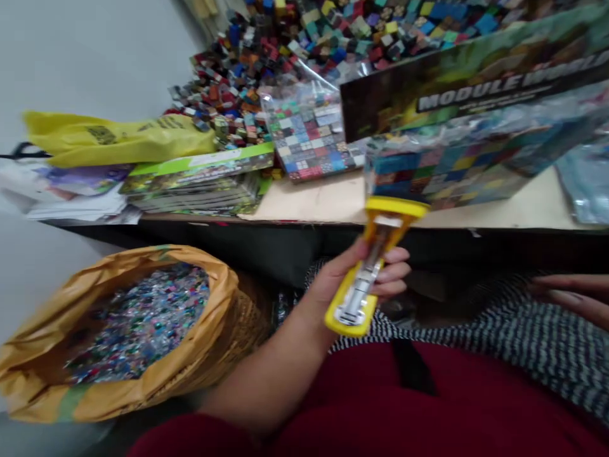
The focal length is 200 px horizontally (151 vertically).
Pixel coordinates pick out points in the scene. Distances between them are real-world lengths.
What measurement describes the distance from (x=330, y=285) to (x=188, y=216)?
36.4 centimetres

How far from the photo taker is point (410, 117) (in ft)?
0.557

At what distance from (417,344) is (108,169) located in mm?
730

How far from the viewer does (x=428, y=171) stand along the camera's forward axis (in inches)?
8.43

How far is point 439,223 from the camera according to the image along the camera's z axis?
28.8cm

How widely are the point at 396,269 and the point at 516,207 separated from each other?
24.3 cm

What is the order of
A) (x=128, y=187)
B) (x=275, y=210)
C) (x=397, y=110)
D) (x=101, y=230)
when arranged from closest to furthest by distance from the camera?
(x=397, y=110)
(x=275, y=210)
(x=128, y=187)
(x=101, y=230)

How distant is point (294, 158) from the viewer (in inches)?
14.31

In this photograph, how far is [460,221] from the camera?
11.18 inches

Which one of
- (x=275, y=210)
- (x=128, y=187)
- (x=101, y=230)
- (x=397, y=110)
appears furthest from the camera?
(x=101, y=230)

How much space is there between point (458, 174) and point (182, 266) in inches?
28.87

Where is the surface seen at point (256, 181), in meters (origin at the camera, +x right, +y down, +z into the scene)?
(-0.100, -0.128, 0.421)

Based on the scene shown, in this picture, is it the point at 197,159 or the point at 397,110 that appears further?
the point at 197,159

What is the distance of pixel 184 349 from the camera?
36.4 cm

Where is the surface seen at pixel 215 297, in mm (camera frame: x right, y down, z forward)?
(-179, 185, 406)

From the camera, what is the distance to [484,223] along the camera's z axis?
274 millimetres

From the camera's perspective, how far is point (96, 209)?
1.394ft

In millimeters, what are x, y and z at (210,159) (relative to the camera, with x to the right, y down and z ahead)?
(-189, -183, 412)

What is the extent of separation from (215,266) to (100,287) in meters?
0.278

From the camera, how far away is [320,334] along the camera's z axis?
0.205 m

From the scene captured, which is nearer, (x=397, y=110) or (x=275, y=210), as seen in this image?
(x=397, y=110)

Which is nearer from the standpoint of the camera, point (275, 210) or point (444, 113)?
point (444, 113)

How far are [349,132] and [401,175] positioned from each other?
83 mm
